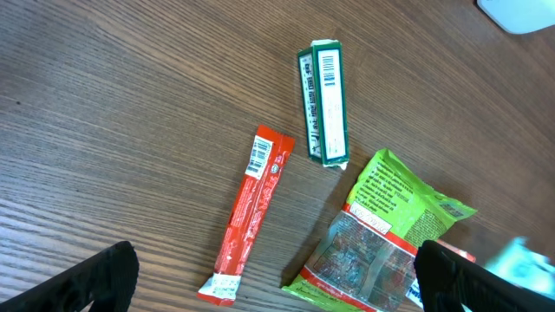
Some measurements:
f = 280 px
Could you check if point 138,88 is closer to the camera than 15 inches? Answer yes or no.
yes
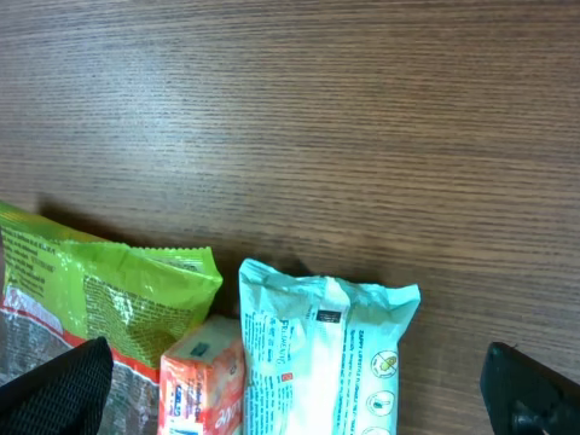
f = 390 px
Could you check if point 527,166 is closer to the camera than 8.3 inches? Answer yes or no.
yes
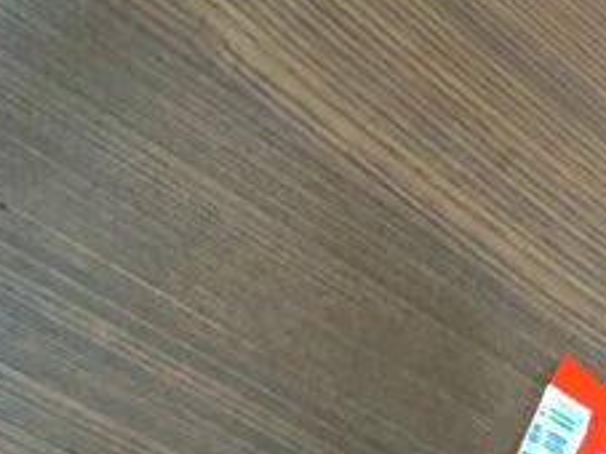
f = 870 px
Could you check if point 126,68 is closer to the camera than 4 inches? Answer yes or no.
no
